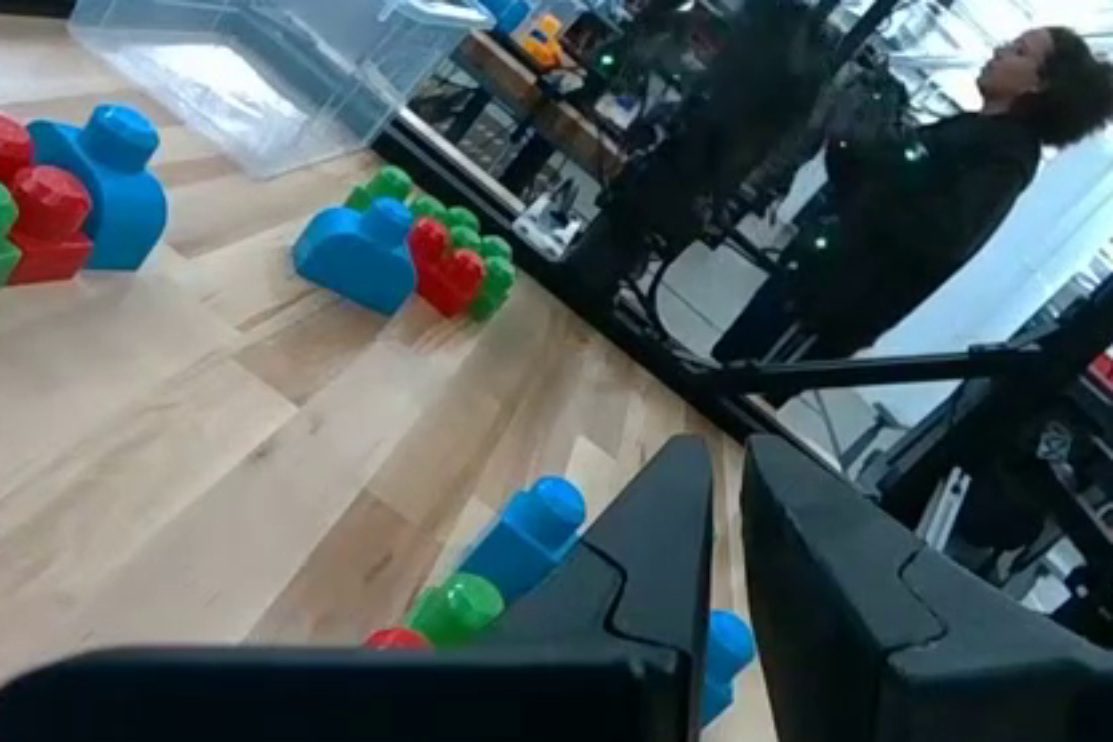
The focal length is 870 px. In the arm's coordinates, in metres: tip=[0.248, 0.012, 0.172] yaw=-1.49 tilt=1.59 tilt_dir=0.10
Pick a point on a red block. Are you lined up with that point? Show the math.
Red block: pixel (52, 198)
Where the gripper would land if it went straight down: below the picture
Gap right in the picture ~ -0.180 m
Gap up in the picture ~ 0.216 m
Picture right, in the arm's axes = (cos(yaw), sin(yaw)) = (cos(-1.49), sin(-1.49)) = (0.081, -0.997)
Picture up, in the arm's axes = (-sin(yaw), cos(yaw)) = (0.997, 0.081)
Move = gap right * picture right + gap up * picture up = -0.180 * (0.081, -0.997) + 0.216 * (0.997, 0.081) = (0.201, 0.197) m
New position = tip + move = (0.248, 0.012) + (0.201, 0.197) = (0.449, 0.209) m
Length of the move = sqrt(0.201**2 + 0.197**2) = 0.281 m
Lined up (within 0.02 m)? 0.281 >= 0.02, so no
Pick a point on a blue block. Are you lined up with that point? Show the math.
Blue block: pixel (105, 150)
Where the gripper would land if it went straight down: below the picture
Gap right in the picture ~ -0.192 m
Gap up in the picture ~ 0.261 m
Picture right, in the arm's axes = (cos(yaw), sin(yaw)) = (cos(-1.49), sin(-1.49)) = (0.081, -0.997)
Picture up, in the arm's axes = (-sin(yaw), cos(yaw)) = (0.997, 0.081)
Move = gap right * picture right + gap up * picture up = -0.192 * (0.081, -0.997) + 0.261 * (0.997, 0.081) = (0.245, 0.213) m
New position = tip + move = (0.248, 0.012) + (0.245, 0.213) = (0.493, 0.225) m
Length of the move = sqrt(0.245**2 + 0.213**2) = 0.325 m
Lined up (within 0.02 m)? 0.325 >= 0.02, so no
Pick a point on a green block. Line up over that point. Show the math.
Green block: pixel (455, 612)
Where the gripper would land if it went straight down: below the picture
Gap right in the picture ~ 0.025 m
Gap up in the picture ~ 0.160 m
Picture right, in the arm's axes = (cos(yaw), sin(yaw)) = (cos(-1.49), sin(-1.49)) = (0.081, -0.997)
Picture up, in the arm's axes = (-sin(yaw), cos(yaw)) = (0.997, 0.081)
Move = gap right * picture right + gap up * picture up = 0.025 * (0.081, -0.997) + 0.160 * (0.997, 0.081) = (0.162, -0.012) m
New position = tip + move = (0.248, 0.012) + (0.162, -0.012) = (0.410, 0.000) m
Length of the move = sqrt(0.162**2 + (-0.012)**2) = 0.162 m
Already lined up (within 0.02 m)? 0.162 >= 0.02, so no
